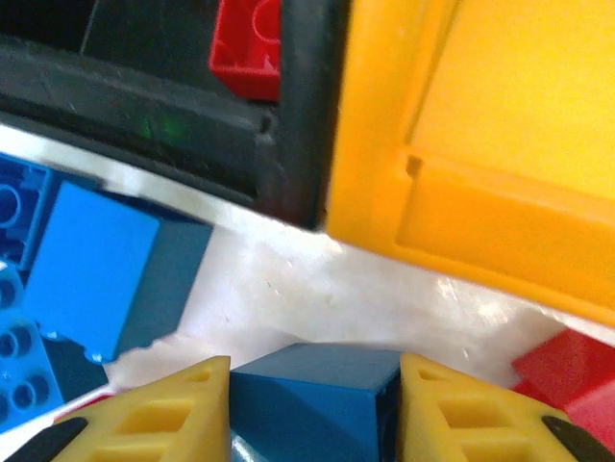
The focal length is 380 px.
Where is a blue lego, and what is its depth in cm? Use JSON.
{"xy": [116, 267], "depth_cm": 9.6}
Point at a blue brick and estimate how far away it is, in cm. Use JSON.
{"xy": [36, 384], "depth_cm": 11.4}
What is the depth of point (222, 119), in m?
0.076
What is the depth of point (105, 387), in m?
0.131
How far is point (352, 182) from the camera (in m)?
0.071
